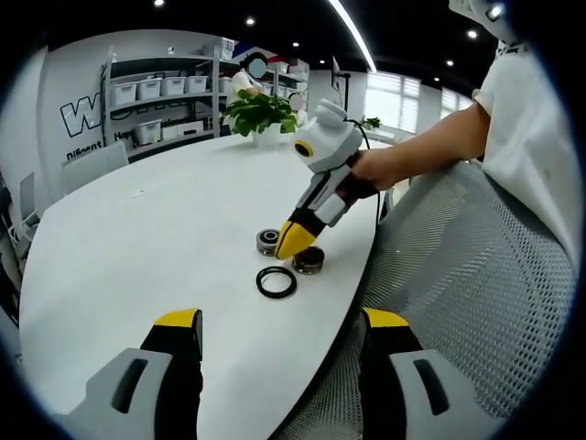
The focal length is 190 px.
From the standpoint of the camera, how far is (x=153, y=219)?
12.94 inches

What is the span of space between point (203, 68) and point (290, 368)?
132.20 inches

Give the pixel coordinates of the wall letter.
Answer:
[78,114]

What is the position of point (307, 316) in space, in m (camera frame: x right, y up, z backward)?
(0.021, -0.100, -0.190)

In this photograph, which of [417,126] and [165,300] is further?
[417,126]

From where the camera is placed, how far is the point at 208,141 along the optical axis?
44.60 inches

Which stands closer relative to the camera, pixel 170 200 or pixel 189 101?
pixel 170 200

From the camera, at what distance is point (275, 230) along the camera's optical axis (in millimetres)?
288

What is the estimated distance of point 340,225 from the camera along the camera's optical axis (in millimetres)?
344

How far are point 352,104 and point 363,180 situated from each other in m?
5.945

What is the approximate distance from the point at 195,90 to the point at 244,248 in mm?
2499

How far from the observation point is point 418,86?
3.449 m

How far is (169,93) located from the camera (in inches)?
60.09

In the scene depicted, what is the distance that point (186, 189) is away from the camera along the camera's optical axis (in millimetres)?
458

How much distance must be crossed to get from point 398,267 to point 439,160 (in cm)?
17.4

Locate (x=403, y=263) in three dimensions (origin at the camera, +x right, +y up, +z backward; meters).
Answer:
(0.152, -0.053, -0.219)

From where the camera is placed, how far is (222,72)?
7.829 ft

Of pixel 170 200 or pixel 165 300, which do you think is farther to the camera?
pixel 170 200
